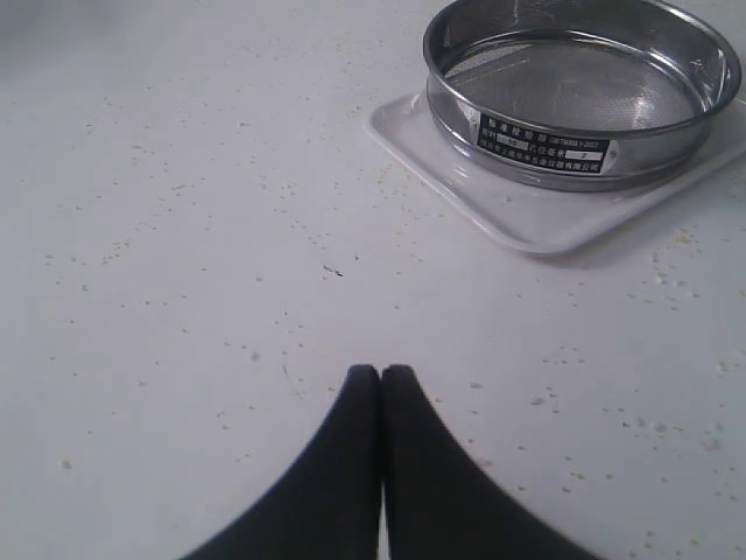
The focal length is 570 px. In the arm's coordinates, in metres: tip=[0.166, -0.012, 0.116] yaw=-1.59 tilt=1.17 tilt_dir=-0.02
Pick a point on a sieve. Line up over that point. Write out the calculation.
Sieve: pixel (581, 88)
Going straight down, the gripper lands: below the picture
Gap right in the picture: about 0.156 m
Gap up in the picture: about 0.332 m
Picture right, in the arm's axes = (cos(yaw), sin(yaw)) = (cos(-1.59), sin(-1.59)) = (-0.019, -1.000)
Picture up, in the arm's axes = (-sin(yaw), cos(yaw)) = (1.000, -0.019)
Move = gap right * picture right + gap up * picture up = 0.156 * (-0.019, -1.000) + 0.332 * (1.000, -0.019) = (0.329, -0.162) m
Goal = tip + move = (0.166, -0.012) + (0.329, -0.162) = (0.495, -0.174) m
Distance to move = sqrt(0.329^2 + (-0.162)^2) = 0.367 m
Lined up before the move (within 0.02 m)? 0.367 >= 0.02, so no
